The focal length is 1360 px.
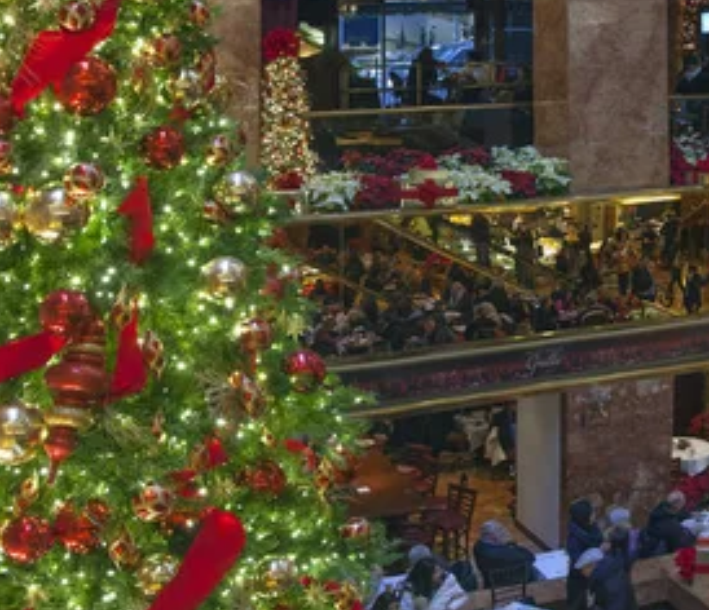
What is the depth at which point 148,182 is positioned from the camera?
14.4 ft

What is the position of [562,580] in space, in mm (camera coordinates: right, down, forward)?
(1818, 2393, 11925)

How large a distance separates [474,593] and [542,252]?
330 centimetres

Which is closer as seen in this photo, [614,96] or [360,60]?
[614,96]

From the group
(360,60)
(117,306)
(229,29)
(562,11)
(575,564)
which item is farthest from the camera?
(360,60)

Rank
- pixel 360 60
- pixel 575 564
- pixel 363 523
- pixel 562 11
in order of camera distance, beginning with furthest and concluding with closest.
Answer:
pixel 360 60, pixel 562 11, pixel 575 564, pixel 363 523

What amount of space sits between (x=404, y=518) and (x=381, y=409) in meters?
1.92

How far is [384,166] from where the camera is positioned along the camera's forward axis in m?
13.5

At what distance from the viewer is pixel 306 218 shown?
11.8m

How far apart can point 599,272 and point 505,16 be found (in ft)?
21.5

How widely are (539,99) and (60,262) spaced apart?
10.3 meters

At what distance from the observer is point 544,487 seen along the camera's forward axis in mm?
14039

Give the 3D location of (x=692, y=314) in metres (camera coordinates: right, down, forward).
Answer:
(3.34, 0.09, 13.29)

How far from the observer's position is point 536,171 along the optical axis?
13502 millimetres

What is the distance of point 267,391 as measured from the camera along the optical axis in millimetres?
4674

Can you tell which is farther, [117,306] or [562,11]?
[562,11]

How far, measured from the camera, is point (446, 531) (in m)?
13.1

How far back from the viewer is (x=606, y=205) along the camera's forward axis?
13.4m

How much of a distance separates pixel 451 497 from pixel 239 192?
374 inches

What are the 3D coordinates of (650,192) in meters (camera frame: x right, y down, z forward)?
(3.00, -1.13, 13.56)

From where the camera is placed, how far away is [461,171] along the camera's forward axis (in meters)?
13.2

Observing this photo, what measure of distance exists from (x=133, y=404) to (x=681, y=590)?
8739mm

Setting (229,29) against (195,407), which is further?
(229,29)
